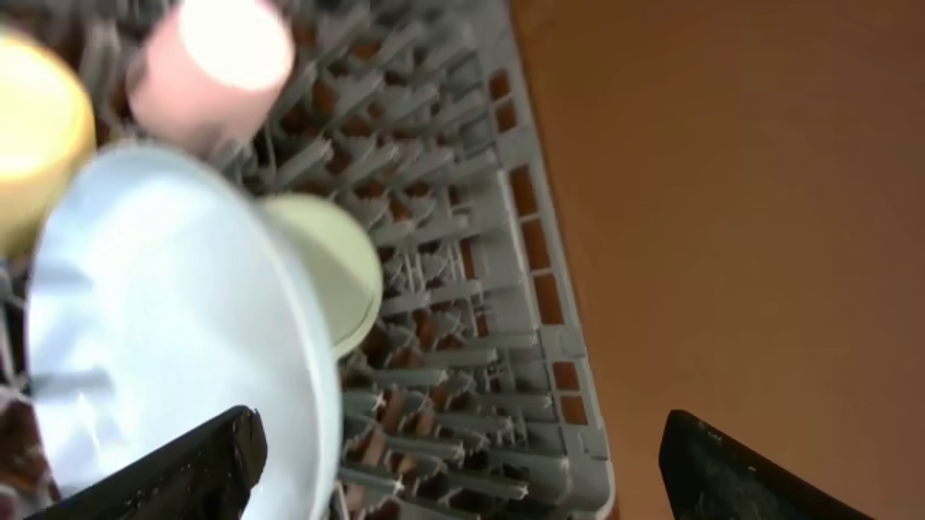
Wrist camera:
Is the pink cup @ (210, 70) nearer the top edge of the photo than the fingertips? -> Yes
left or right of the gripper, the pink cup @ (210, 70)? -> Left
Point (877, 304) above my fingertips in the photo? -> Yes
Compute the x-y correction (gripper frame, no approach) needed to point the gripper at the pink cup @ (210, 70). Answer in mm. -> 121 millimetres left, 61 millimetres up
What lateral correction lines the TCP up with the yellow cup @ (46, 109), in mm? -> 157 millimetres left
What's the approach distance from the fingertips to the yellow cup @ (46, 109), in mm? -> 112 millimetres
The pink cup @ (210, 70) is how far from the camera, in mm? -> 225 millimetres
